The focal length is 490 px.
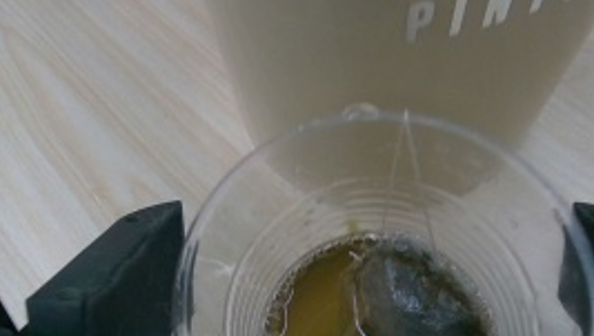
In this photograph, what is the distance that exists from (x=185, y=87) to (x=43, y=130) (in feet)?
0.23

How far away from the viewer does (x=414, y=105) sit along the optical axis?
0.448 ft

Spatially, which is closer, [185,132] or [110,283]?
[110,283]

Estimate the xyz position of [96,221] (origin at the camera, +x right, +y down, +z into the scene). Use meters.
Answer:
(-0.082, 0.022, 0.205)

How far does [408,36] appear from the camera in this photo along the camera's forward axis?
116 mm

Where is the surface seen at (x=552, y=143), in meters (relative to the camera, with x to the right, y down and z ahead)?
(0.111, -0.011, 0.203)

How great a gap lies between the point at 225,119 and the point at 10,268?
0.352 feet

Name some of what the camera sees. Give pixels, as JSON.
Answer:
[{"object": "clear plastic cup", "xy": [383, 317]}]

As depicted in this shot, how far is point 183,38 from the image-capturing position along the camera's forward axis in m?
0.27

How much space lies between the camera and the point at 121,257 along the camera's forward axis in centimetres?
7.5

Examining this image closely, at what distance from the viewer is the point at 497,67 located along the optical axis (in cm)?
13.2

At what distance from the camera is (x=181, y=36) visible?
0.27 metres

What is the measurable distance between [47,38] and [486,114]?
0.782 ft

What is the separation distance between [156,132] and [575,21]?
0.571 ft

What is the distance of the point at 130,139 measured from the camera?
0.23 m

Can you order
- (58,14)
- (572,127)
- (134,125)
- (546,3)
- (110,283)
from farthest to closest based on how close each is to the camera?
(58,14) > (134,125) > (572,127) > (546,3) > (110,283)

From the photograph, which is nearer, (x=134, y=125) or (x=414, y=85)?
(x=414, y=85)

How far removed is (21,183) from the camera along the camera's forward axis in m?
0.22
